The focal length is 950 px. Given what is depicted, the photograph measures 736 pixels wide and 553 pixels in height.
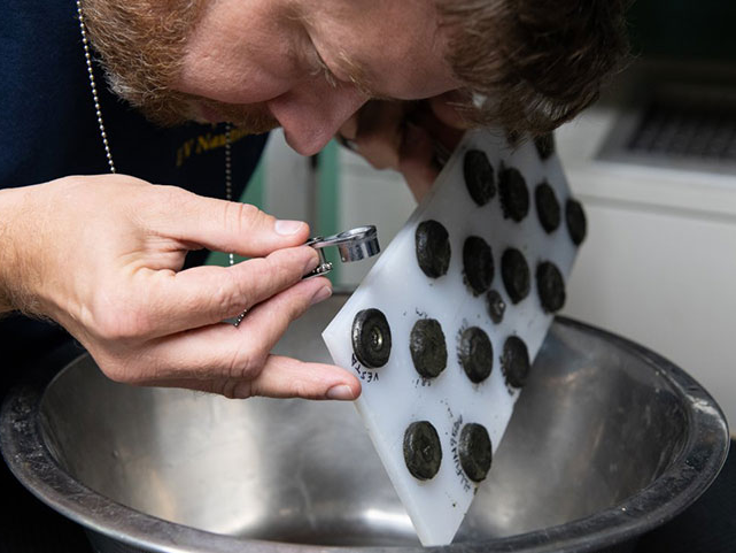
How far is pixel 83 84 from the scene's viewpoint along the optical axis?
2.39ft

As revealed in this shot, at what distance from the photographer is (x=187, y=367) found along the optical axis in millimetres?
498

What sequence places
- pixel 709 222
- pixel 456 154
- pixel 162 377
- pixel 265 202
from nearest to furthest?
pixel 162 377 → pixel 456 154 → pixel 709 222 → pixel 265 202

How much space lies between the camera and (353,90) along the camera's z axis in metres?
0.65

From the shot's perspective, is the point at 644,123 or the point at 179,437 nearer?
the point at 179,437

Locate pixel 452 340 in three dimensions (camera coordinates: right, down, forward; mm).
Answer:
(57, 43, 640)

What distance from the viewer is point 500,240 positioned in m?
0.73

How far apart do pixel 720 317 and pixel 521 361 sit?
2.05 feet

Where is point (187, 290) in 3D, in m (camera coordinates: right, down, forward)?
(-0.09, 0.01, 0.48)

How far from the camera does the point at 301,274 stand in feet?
1.71

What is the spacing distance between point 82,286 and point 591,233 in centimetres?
90

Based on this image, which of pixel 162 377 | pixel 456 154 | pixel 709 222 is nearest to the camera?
pixel 162 377

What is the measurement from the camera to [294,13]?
22.6 inches

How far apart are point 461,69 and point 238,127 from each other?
0.29 m

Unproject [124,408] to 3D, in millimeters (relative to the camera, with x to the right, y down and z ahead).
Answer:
(-182, 99, 714)

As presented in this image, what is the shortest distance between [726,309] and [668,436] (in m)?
0.64

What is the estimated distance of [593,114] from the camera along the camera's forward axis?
1382 mm

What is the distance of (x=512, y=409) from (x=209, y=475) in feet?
0.81

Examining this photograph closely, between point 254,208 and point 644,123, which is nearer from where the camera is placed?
point 254,208

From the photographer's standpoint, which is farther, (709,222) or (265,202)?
(265,202)

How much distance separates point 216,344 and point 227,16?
0.22m

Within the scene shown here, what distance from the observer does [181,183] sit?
2.85 feet

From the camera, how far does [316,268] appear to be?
21.1 inches
